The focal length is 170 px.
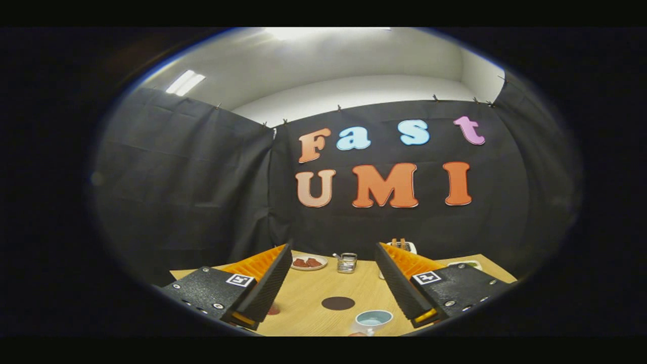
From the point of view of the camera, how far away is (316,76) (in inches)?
54.10

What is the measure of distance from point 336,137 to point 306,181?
447 millimetres

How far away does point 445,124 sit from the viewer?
0.71 metres

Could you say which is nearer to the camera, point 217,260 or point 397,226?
point 397,226

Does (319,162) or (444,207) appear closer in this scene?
(444,207)

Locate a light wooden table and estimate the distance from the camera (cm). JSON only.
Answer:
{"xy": [308, 298], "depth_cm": 46.9}

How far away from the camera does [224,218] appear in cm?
111.3

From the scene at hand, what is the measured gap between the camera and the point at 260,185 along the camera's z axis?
1.44 m

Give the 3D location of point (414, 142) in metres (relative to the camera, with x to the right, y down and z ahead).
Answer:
(0.498, -0.302, 0.821)

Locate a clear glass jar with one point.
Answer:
(347, 263)

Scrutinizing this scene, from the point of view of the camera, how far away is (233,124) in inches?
47.32

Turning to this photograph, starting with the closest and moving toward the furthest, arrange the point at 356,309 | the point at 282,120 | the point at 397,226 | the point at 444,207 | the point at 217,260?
the point at 356,309, the point at 444,207, the point at 397,226, the point at 217,260, the point at 282,120

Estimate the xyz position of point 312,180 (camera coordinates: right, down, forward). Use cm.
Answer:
(-11.3, -7.5, 123.8)

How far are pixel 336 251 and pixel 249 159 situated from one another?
1132 millimetres

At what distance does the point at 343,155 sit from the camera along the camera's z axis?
1102 mm

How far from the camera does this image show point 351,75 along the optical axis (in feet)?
4.21

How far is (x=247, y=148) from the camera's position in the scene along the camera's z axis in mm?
1342

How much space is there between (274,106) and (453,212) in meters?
2.18

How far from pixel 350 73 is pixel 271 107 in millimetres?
1103
